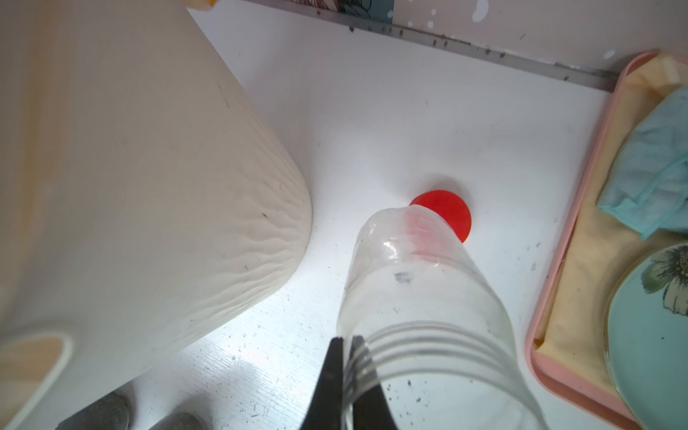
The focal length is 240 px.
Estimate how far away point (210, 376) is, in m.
0.306
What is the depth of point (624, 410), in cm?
24.3
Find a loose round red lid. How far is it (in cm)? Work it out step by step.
Position in the image: (452, 215)
Edge pixels: (425, 193), (470, 227)
Span in pixels = √((470 - 425)² + (227 - 193)²) = 56 px
Physical span ≈ 6.0 cm
Depth = focal length × physical span / span in pixels = 240 × 6.0 / 56 = 25.7 cm
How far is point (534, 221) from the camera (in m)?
0.283
